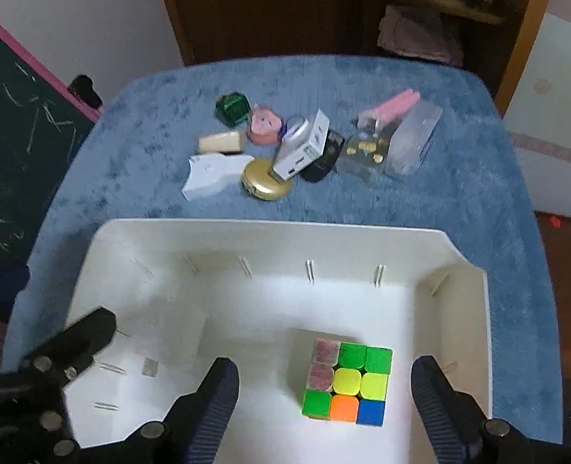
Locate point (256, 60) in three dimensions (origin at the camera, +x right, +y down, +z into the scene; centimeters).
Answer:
(-5.8, -29.7, 51.4)

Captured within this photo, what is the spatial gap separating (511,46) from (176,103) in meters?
0.72

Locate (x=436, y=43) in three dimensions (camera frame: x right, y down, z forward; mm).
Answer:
(451, -625, 850)

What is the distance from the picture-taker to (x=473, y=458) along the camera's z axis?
5.8 cm

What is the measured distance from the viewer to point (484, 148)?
351 millimetres

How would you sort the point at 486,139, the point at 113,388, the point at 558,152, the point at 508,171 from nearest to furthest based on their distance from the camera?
1. the point at 113,388
2. the point at 508,171
3. the point at 486,139
4. the point at 558,152

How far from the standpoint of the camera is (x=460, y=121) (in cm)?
38.0

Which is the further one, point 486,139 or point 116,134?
point 116,134

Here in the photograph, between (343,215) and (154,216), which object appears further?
(154,216)

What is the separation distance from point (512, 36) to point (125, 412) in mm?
953

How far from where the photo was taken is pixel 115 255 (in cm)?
27.3

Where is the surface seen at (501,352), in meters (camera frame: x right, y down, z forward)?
(0.186, 0.101, 0.228)

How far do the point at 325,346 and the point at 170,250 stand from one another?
0.16 m

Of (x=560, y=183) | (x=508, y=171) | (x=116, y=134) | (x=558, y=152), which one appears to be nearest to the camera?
(x=508, y=171)

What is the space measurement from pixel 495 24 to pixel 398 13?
0.45 metres

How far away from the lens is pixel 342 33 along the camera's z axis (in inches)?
47.72

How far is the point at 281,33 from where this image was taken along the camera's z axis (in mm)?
1264

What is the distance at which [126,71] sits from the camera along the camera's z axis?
1.05 m

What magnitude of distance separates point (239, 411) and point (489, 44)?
97.1 cm

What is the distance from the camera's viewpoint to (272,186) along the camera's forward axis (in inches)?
13.11

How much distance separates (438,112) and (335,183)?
0.14 metres

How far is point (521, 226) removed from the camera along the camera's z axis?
288mm

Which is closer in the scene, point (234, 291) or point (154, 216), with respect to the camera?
point (234, 291)
